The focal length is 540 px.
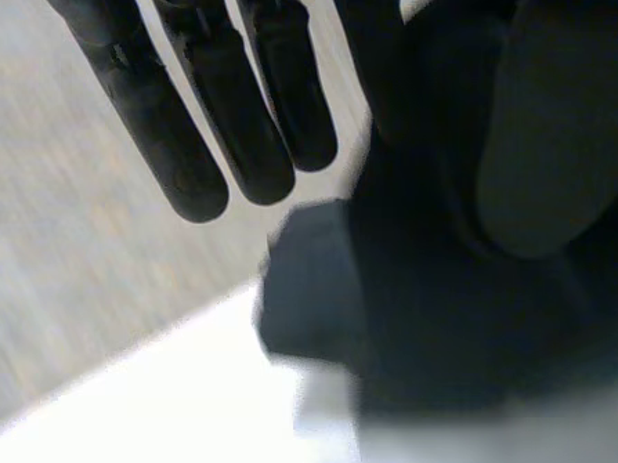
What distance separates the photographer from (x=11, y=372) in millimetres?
617

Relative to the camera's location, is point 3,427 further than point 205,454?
Yes

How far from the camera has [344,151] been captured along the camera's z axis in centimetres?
64.8

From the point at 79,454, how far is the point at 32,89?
1.173 feet

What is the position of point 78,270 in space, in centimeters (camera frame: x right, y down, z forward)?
(-25.0, 4.2, 61.0)

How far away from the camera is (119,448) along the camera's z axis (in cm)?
42.1

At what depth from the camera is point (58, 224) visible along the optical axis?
59.7 cm

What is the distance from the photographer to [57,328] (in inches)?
24.31

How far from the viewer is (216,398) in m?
0.417

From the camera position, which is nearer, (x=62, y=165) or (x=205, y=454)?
(x=205, y=454)

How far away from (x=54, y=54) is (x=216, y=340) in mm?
333

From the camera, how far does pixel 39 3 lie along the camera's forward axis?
0.553m

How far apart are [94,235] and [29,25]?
0.221 metres

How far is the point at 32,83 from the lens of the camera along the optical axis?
56.6 cm

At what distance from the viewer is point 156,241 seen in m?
0.621

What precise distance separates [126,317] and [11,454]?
0.167 metres

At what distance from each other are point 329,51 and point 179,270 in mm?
304

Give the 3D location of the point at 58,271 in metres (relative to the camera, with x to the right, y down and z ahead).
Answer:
(-0.269, 0.043, 0.606)

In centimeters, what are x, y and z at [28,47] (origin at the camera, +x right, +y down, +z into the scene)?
(-28.0, -18.5, 56.0)

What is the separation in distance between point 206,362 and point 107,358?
198 mm
